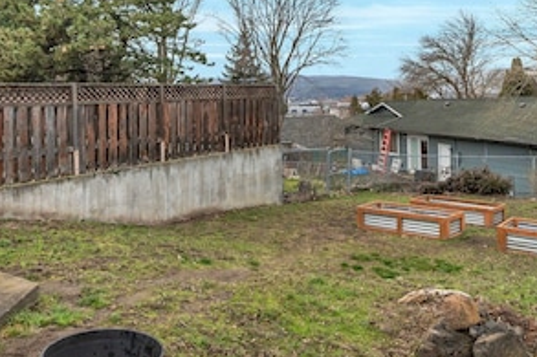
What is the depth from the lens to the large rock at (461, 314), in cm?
407.2
